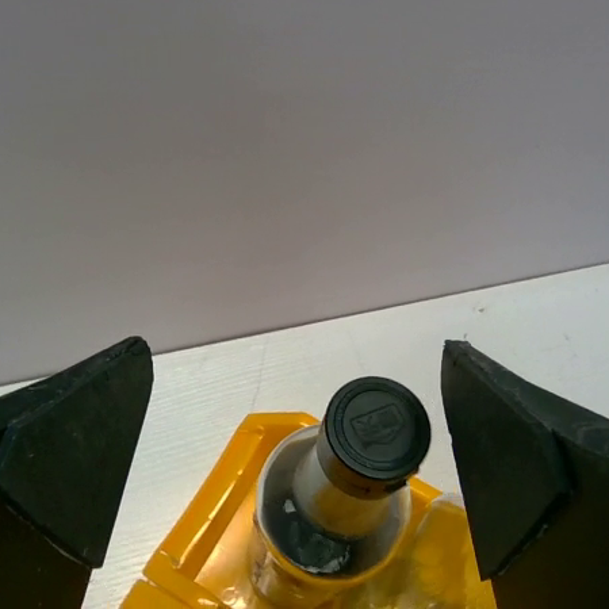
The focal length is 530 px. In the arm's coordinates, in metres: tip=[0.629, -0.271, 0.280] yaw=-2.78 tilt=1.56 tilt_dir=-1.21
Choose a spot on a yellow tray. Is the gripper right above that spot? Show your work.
Yellow tray: at (195, 569)
Going straight down, the gripper lands at: (272, 470)
Error right in the image ≈ -0.035 m
Error up in the image ≈ -0.019 m
Image right, in the arm's axes = (cos(yaw), sin(yaw)) = (cos(-2.78), sin(-2.78)) = (-0.935, -0.354)
Image up, in the arm's axes = (-sin(yaw), cos(yaw)) = (0.354, -0.935)
Move = error right * image right + error up * image up = -0.035 * (-0.935, -0.354) + (-0.019) * (0.354, -0.935) = (0.026, 0.030) m
New position = tip + move = (0.629, -0.271) + (0.026, 0.030) = (0.655, -0.241) m
Distance to move = sqrt(0.026^2 + 0.030^2) = 0.040 m
Lined up (within 0.02 m)? 0.040 >= 0.02, so no
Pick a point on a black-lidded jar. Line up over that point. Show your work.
Black-lidded jar: at (310, 493)
Going straight down, the gripper lands at: (272, 470)
Error right in the image ≈ 0.014 m
Error up in the image ≈ -0.018 m
Image right, in the arm's axes = (cos(yaw), sin(yaw)) = (cos(-2.78), sin(-2.78)) = (-0.935, -0.354)
Image up, in the arm's axes = (-sin(yaw), cos(yaw)) = (0.354, -0.935)
Move = error right * image right + error up * image up = 0.014 * (-0.935, -0.354) + (-0.018) * (0.354, -0.935) = (-0.019, 0.012) m
New position = tip + move = (0.629, -0.271) + (-0.019, 0.012) = (0.610, -0.259) m
Distance to move = sqrt((-0.019)^2 + 0.012^2) = 0.022 m
Lined up already (within 0.02 m)? 0.022 >= 0.02, so no
